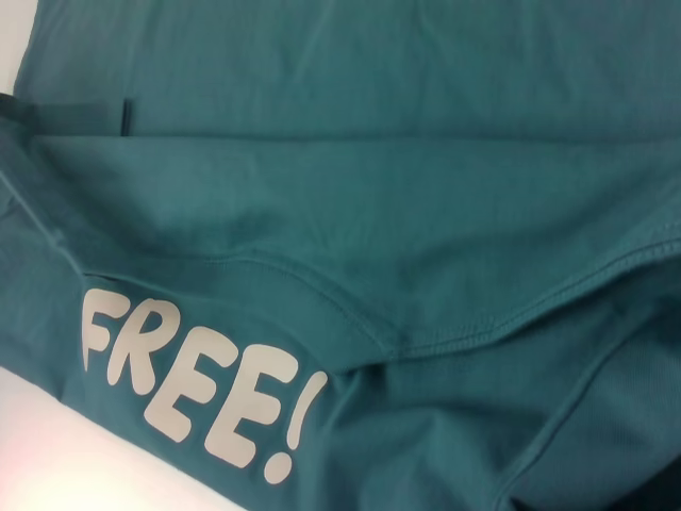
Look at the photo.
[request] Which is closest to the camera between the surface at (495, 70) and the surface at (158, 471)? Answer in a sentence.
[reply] Comparing how far the surface at (495, 70) and the surface at (158, 471) are from the camera, the nearer is the surface at (495, 70).
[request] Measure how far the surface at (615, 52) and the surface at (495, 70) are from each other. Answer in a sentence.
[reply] Taking depth into account, the surface at (615, 52) and the surface at (495, 70) are 4.5 centimeters apart.
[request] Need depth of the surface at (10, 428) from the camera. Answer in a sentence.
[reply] From where the picture was taken, the surface at (10, 428) is about 39.8 centimeters away.
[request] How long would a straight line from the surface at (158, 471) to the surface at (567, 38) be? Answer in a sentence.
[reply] A string stretched from the surface at (158, 471) to the surface at (567, 38) would measure 26.8 centimeters.
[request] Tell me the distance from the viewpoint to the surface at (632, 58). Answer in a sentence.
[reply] The surface at (632, 58) sits 23.3 centimeters from the camera.
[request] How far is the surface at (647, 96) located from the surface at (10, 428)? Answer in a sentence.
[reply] Measured in 3D, the distance from the surface at (647, 96) to the surface at (10, 428) is 38.9 centimeters.
